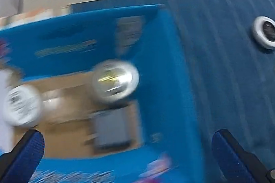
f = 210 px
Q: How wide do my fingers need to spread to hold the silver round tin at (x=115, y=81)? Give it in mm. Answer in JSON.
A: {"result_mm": 74}
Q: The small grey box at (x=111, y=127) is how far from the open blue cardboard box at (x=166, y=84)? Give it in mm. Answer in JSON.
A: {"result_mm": 102}
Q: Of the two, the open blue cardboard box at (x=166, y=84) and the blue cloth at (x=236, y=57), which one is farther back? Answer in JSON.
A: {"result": "blue cloth"}
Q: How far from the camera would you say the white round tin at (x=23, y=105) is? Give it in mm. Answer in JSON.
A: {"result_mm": 303}
